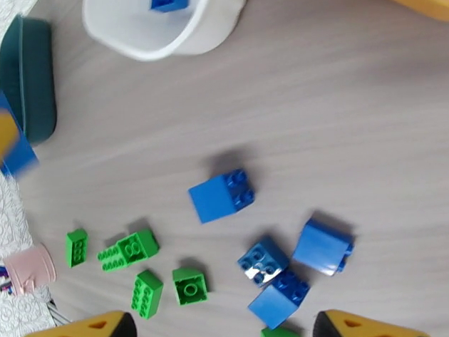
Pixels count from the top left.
<question>If someone who confuses left with right were asked to point at the object on the left here, which would they point at, the blue brick located at (264, 261) or the green brick located at (147, 291)?</question>
<answer>The blue brick</answer>
<question>If I crop the image to keep only what lies left of the gripper, will the green brick located at (147, 291) still be in the crop?</question>
<answer>Yes</answer>
